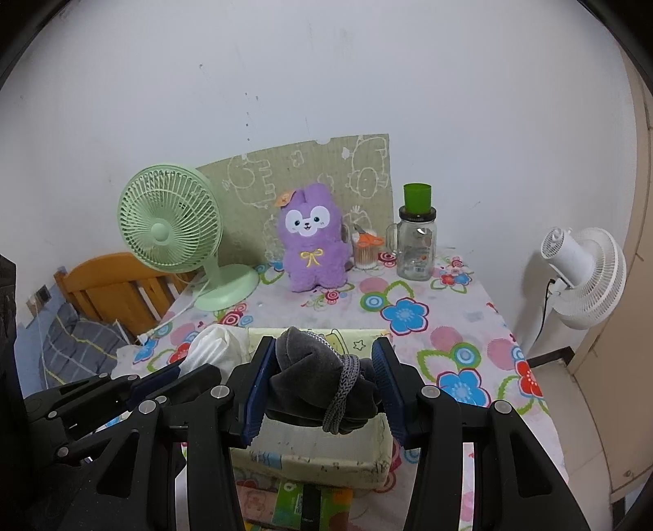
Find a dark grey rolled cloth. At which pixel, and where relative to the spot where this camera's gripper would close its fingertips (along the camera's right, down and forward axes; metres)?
(309,372), offset (-0.007, -0.001, -0.038)

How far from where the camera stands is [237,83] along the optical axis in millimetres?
404

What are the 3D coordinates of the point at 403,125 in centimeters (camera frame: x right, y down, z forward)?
(16.9, -33.1, 44.8)

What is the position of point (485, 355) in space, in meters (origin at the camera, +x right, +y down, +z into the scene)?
(0.242, 0.113, 0.309)

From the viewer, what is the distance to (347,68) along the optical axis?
0.384 meters

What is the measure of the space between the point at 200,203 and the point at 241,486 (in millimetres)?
412

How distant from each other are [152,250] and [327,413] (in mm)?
441

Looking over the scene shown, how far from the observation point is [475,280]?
0.459 m

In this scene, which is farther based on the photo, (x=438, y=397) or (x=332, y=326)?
(x=332, y=326)

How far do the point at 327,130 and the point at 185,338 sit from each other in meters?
0.522

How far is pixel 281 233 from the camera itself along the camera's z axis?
52.0cm

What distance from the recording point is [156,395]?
9.5cm

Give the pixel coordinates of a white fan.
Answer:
(579,273)

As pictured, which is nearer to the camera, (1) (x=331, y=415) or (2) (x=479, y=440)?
(2) (x=479, y=440)

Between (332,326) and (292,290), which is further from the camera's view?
(292,290)

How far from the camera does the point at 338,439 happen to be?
0.816ft

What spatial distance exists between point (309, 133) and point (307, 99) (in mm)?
81

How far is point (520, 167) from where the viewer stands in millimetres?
448

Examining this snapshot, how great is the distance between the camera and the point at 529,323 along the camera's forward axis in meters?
0.721
